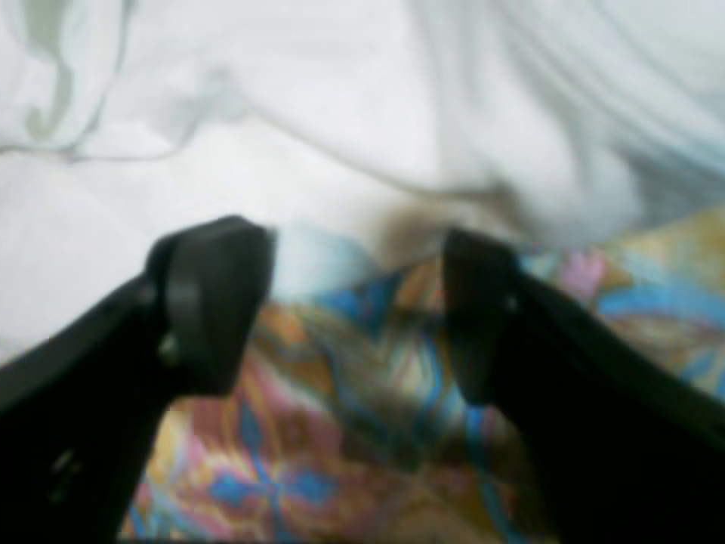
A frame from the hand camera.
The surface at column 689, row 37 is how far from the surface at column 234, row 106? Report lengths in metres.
My estimate is 0.101m.
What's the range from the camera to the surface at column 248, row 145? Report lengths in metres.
Around 0.110m.
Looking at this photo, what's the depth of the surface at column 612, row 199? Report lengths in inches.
The surface at column 612, row 199 sits about 3.6in away.
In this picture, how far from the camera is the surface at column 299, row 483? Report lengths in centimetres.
It's about 15.0cm away.
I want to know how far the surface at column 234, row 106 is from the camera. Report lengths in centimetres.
Roughly 10.8cm.
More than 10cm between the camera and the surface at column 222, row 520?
yes
